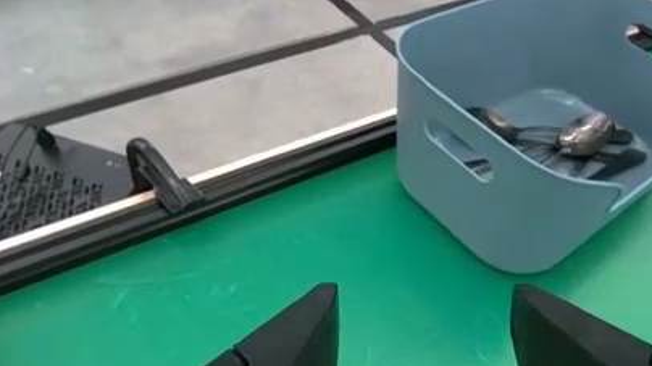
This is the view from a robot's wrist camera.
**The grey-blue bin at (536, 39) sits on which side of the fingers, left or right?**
right

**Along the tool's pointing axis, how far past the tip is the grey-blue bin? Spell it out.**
sixteen inches

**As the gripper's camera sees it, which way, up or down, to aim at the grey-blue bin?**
up

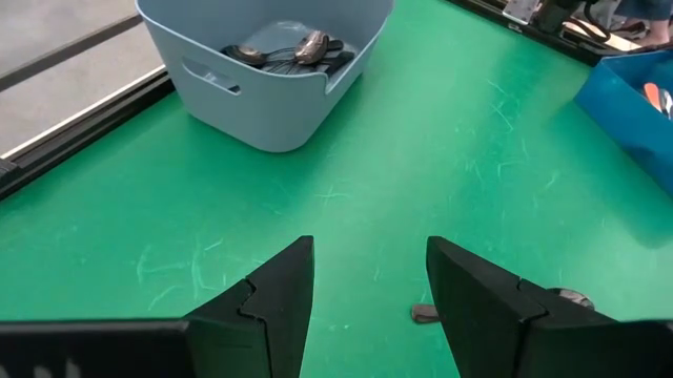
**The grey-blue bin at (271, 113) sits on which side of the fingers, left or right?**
left

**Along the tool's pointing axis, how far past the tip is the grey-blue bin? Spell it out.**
eight inches

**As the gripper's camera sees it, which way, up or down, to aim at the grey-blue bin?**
up

